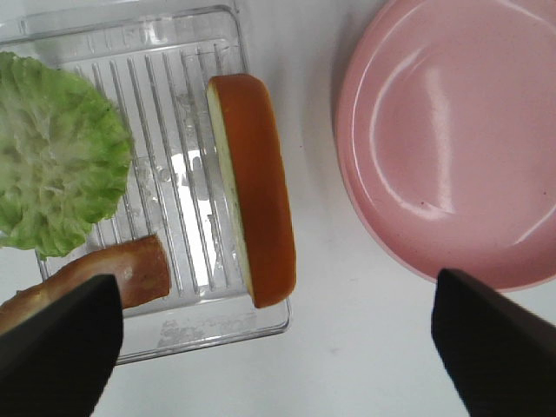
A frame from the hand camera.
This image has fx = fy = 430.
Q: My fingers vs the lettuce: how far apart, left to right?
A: Left by 12.9 centimetres
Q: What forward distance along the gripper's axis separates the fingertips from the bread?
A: 3.9 centimetres
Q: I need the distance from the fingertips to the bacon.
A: 18.8 centimetres
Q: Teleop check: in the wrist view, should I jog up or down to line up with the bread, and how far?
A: Up by 0.7 centimetres
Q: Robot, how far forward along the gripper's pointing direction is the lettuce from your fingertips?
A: 14.5 centimetres
